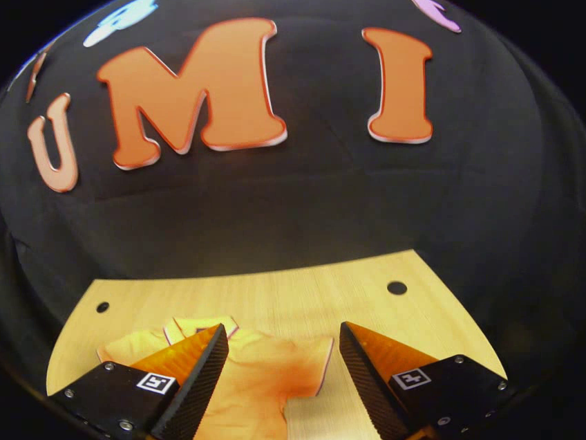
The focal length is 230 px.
Q1. what's the real distance the spot at column 169, row 355 to the spot at column 145, row 317
A1. 52.2 cm

Q2. Camera-to-spot at column 372, row 249 range?
A2. 59.3 cm

Q3. Find the distance between the spot at column 169, row 355 and the camera.
A3. 8.3 cm

Q4. Find the distance between the spot at column 191, row 313 and the spot at column 372, row 249.
A4. 52.2 cm

Q5. I want to know how far the spot at column 390, row 333 is from the spot at column 291, row 304.
A5. 24.6 cm

